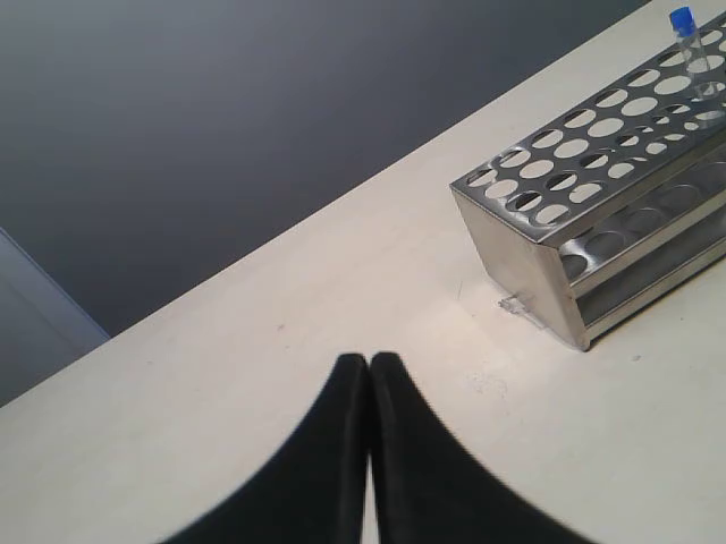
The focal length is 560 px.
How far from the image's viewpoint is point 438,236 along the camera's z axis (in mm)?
535

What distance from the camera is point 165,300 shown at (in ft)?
3.556

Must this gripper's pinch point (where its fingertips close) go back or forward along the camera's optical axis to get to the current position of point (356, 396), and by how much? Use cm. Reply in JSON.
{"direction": "back", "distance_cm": 2.3}

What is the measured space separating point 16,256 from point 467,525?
110.0 centimetres

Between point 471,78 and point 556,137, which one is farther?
point 471,78

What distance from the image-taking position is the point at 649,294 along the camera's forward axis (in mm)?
342

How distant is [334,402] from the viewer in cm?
9.3

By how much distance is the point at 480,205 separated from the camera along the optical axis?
1.220 feet

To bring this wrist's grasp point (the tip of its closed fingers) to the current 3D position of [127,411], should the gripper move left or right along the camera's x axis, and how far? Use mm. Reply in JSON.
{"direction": "left", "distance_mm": 228}

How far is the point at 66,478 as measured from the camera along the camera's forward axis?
19.75 inches

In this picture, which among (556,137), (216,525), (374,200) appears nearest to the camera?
(216,525)

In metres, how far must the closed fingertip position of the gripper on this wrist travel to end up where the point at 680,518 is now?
0.204

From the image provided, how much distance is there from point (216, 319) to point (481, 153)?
0.346 m

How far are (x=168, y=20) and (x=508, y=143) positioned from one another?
0.602m

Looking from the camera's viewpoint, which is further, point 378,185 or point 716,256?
point 378,185

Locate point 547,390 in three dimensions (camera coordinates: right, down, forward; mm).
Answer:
(112, 86, 338)

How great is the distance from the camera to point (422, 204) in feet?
1.958

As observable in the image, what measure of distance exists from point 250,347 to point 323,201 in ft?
1.867

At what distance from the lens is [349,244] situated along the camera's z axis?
0.602 metres

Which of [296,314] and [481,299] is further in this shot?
[296,314]

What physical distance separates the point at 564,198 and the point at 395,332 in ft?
0.582

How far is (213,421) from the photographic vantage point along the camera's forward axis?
1.547 feet

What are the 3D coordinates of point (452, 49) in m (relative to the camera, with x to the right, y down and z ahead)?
(0.163, -0.354, 1.004)

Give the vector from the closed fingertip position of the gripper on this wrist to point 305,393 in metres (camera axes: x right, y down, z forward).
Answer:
(-0.045, 0.085, 0.323)

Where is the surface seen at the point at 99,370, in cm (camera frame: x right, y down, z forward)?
(-30.2, 14.2, 65.0)

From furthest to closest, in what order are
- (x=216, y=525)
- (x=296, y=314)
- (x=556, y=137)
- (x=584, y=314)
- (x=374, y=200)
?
(x=374, y=200)
(x=296, y=314)
(x=556, y=137)
(x=584, y=314)
(x=216, y=525)

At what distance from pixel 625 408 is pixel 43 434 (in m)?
0.558
